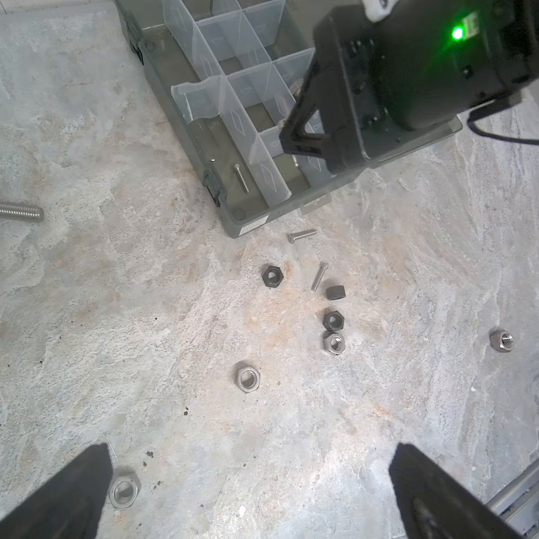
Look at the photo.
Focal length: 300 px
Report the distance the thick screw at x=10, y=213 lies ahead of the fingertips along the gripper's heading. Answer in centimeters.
22.9

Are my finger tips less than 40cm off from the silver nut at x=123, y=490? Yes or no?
Yes.

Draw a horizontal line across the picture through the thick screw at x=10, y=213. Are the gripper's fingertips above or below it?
Below.

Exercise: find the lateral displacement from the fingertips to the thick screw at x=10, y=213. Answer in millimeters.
228 to the left

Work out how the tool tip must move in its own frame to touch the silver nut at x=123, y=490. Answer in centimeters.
11.3 to the left, 18.7 down, 10.5 forward

